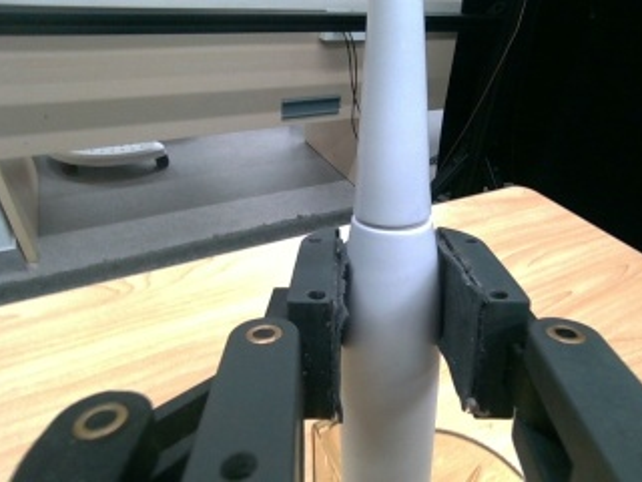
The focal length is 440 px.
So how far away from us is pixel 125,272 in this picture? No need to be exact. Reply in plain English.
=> From the lens, pixel 125,272 is about 124 cm away.
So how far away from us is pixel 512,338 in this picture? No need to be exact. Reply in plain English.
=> From the lens, pixel 512,338 is about 8 cm away.
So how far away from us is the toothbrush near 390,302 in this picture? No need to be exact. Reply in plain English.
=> From the lens, the toothbrush near 390,302 is about 9 cm away.
